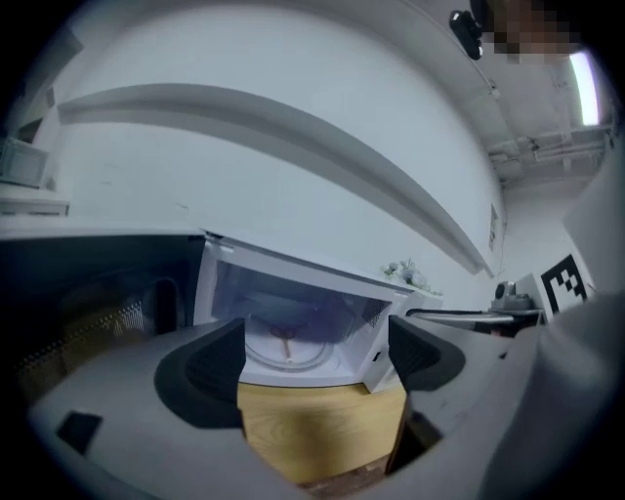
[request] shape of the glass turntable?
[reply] Round, like a disc
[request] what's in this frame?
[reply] A wrist-camera view of a gripper facing an open, empty-looking white microwave on a wooden surface, with a white wall behind it.
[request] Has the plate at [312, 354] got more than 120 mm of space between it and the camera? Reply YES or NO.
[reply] YES
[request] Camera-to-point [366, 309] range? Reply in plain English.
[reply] About 288 mm.
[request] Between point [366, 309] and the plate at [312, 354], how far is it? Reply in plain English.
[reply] 151 mm
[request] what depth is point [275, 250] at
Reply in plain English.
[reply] Its depth is about 170 mm.
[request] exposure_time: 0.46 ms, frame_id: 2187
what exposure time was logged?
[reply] 0.46 ms
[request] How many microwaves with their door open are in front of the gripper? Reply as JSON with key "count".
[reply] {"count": 1}
